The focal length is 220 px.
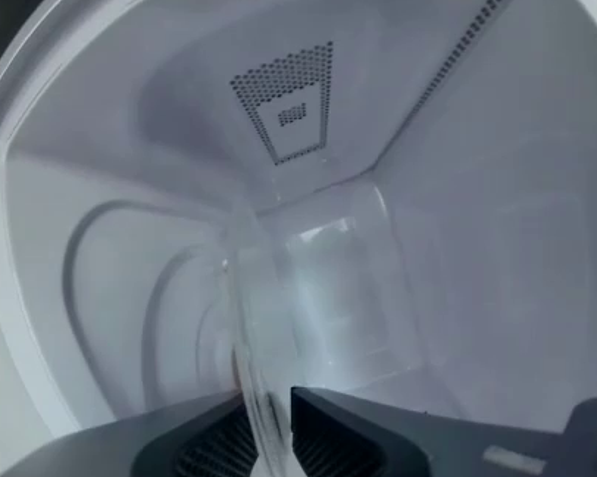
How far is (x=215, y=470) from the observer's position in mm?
47

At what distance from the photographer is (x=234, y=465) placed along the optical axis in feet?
0.195

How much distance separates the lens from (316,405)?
73 mm

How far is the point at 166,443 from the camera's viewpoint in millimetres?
41

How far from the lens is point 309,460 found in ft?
0.229

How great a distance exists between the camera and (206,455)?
0.153ft

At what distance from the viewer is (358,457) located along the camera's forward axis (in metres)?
0.047

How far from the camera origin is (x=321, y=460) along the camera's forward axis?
6.3 centimetres

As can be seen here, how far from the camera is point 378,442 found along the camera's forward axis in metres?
0.044
